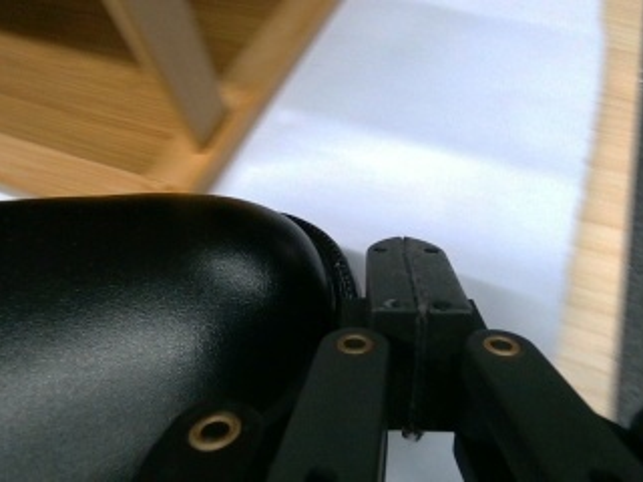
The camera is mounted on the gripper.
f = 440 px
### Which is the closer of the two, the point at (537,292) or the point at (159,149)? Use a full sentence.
Comparing the point at (537,292) with the point at (159,149), the nearer to the camera is the point at (537,292).

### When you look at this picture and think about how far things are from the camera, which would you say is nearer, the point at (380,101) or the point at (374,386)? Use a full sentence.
The point at (380,101) and the point at (374,386) differ in depth, and the closer of them is the point at (374,386).

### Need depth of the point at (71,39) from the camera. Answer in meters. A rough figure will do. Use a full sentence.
Measured from the camera, the point at (71,39) is 0.22 meters away.

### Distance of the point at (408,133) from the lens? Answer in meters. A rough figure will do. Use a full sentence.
From the viewpoint of this photo, the point at (408,133) is 0.17 meters away.

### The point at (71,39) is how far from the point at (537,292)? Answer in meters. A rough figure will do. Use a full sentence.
The distance from the point at (537,292) to the point at (71,39) is 0.23 meters.

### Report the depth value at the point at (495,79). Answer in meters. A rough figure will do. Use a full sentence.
The camera sees the point at (495,79) at a depth of 0.18 meters.

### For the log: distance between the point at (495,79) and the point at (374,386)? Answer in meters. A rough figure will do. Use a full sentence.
The Euclidean distance from the point at (495,79) to the point at (374,386) measures 0.16 meters.

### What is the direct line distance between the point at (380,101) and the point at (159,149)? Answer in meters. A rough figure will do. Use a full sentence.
Taking depth into account, the point at (380,101) and the point at (159,149) are 0.09 meters apart.

